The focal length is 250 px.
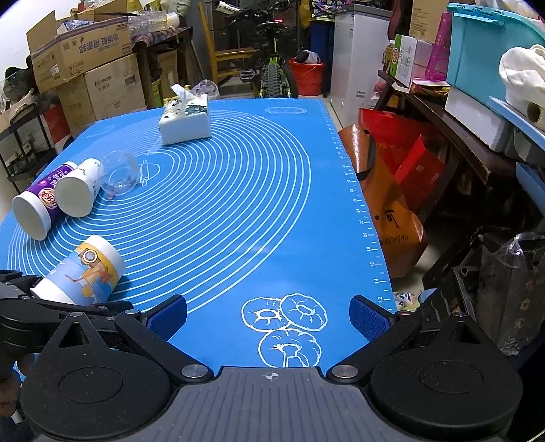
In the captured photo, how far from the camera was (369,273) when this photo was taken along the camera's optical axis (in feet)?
0.735

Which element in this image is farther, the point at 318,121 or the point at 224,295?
the point at 318,121

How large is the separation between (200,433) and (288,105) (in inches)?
23.66

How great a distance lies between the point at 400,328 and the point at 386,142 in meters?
1.022

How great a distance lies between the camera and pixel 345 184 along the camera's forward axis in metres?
0.316

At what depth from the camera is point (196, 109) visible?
1.266ft

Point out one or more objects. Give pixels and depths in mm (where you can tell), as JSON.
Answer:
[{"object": "blue baking mat", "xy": [238, 211], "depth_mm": 285}, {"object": "bicycle", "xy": [274, 64]}, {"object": "orange bag", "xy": [391, 217], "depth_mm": 628}]

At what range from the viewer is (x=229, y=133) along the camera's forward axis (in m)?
0.425

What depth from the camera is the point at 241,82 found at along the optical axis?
2.195m

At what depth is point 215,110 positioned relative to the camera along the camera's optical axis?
0.517 meters

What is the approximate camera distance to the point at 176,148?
0.401m

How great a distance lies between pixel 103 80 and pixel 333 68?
5.068 ft

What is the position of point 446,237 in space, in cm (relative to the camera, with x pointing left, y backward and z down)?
(-59.1, -70.8, -1.0)

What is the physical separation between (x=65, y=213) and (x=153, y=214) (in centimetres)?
15.3

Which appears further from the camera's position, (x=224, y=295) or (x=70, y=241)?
(x=70, y=241)

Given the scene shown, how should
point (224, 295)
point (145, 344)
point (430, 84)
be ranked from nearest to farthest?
1. point (145, 344)
2. point (224, 295)
3. point (430, 84)

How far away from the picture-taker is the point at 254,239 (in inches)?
10.04

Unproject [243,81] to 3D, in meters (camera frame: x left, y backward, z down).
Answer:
(0.137, -1.090, -0.799)
